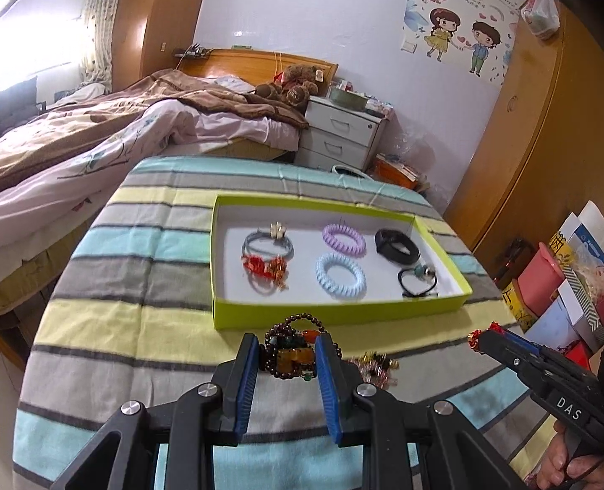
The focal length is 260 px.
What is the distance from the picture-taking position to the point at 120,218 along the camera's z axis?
0.243 metres

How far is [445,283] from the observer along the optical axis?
293mm

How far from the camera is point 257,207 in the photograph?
0.290 metres

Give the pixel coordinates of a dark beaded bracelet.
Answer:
(294,354)

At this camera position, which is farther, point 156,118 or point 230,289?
point 156,118

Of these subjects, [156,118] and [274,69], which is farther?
[274,69]

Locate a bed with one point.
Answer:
(60, 148)

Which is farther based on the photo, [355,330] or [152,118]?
[152,118]

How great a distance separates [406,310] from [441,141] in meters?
1.651

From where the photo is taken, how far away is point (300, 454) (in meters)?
0.121

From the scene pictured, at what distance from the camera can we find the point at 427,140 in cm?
147.2

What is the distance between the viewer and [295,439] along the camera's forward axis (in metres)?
0.129

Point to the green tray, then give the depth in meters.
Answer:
[333,312], 0.193 meters

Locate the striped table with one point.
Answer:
(123, 291)

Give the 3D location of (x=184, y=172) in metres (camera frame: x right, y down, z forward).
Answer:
(-0.179, -0.116, 0.359)

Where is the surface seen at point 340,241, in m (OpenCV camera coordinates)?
(0.046, -0.004, 0.310)

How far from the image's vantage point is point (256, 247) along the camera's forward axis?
26.2cm

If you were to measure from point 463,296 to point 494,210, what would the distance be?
33.69 inches

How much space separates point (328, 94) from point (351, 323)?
4.543 ft

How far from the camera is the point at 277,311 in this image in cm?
17.6

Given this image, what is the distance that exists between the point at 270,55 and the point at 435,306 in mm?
1987
